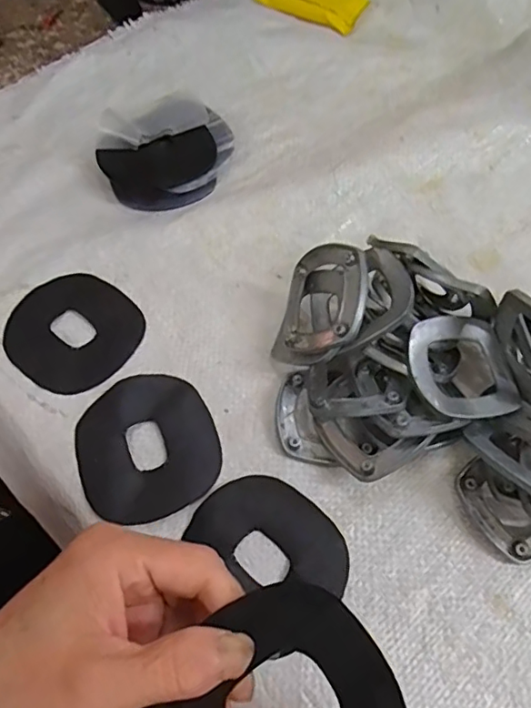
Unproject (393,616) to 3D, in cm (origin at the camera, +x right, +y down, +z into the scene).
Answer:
(6.2, 12.8, 26.5)

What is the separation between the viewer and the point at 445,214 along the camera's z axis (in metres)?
0.387

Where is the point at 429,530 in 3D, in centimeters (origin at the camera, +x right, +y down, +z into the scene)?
(8.6, 9.2, 28.4)

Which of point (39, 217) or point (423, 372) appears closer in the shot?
point (423, 372)

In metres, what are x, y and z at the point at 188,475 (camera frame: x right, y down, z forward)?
(-0.042, 0.066, 0.295)

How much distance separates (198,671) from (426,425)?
0.518ft

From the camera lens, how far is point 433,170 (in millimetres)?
395

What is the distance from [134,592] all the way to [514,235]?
0.333 metres

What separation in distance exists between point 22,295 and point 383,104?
316mm

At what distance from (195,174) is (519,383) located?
0.259 metres

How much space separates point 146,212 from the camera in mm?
389

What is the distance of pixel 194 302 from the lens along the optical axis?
0.353 m

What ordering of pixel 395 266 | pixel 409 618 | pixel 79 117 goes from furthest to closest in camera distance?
pixel 79 117 → pixel 395 266 → pixel 409 618

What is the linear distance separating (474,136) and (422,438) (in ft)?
0.828

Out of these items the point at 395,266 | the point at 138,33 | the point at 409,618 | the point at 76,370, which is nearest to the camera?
the point at 409,618

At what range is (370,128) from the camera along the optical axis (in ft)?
1.387

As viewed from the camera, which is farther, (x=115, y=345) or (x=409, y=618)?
(x=115, y=345)

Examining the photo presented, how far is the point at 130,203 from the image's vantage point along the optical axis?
1.282 feet

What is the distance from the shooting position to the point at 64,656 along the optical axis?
0.563ft

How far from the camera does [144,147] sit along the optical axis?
0.396 metres

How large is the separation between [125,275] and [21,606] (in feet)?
0.744

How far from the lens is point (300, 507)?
0.291 metres
